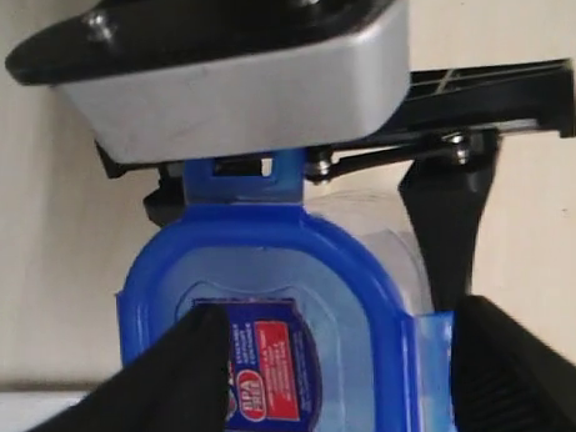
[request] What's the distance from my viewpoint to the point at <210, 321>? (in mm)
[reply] approx. 106 millimetres
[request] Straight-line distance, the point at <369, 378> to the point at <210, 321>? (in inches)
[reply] approx. 2.2 inches
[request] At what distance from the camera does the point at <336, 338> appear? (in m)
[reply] approx. 0.148 metres
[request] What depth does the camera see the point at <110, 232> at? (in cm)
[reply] approx. 30.0 centimetres
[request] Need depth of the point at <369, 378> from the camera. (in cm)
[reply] approx. 14.7 centimetres
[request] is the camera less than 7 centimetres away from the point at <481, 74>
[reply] no
